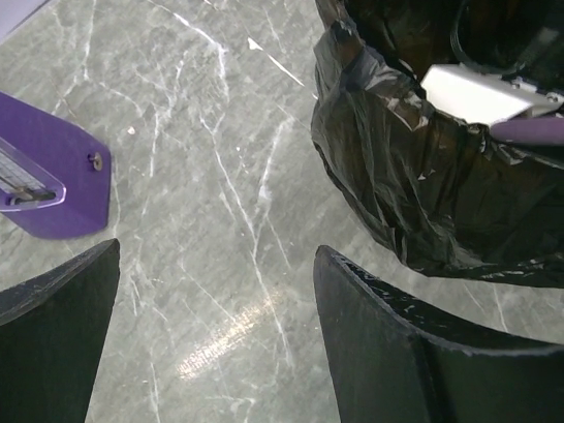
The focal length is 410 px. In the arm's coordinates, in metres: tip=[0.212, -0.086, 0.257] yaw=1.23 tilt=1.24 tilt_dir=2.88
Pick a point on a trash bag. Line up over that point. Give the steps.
Trash bag: at (464, 205)
Going straight down, the gripper lands at: (287, 313)
Offset right in the picture ≈ 0.096 m
Offset up in the picture ≈ 0.022 m
Picture right, in the arm's axes = (cos(yaw), sin(yaw)) = (cos(1.23), sin(1.23)) = (0.334, 0.942)
Picture up, in the arm's axes = (-sin(yaw), cos(yaw)) = (-0.942, 0.334)
Move = offset right * picture right + offset up * picture up = 0.096 * (0.334, 0.942) + 0.022 * (-0.942, 0.334) = (0.011, 0.098) m
Goal = tip + move = (0.212, -0.086) + (0.011, 0.098) = (0.223, 0.012) m
Distance to move = sqrt(0.011^2 + 0.098^2) = 0.099 m
Lined up before moving (within 0.02 m)? 0.099 >= 0.02, so no
